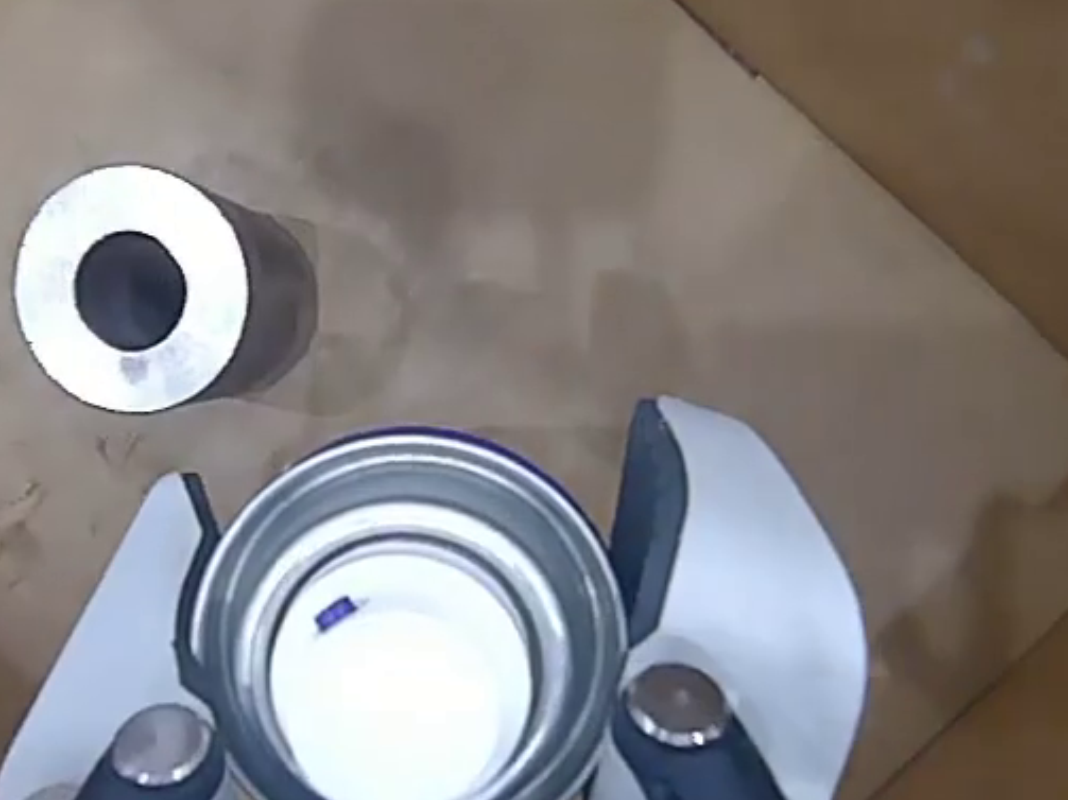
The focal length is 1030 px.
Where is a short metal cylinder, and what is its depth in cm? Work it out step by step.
Location: (156, 312)
Edge pixels: (165, 172), (165, 408)
Size in the image = 408 - 172 = 236 px
Real size: about 3.7 cm
Distance = focal length * real size / size in the image = 1030 * 3.7 / 236 = 16.1 cm
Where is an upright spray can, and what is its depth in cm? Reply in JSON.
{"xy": [400, 654], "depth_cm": 9.2}
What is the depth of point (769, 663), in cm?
9.1
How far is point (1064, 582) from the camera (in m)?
0.20
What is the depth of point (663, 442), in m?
0.11
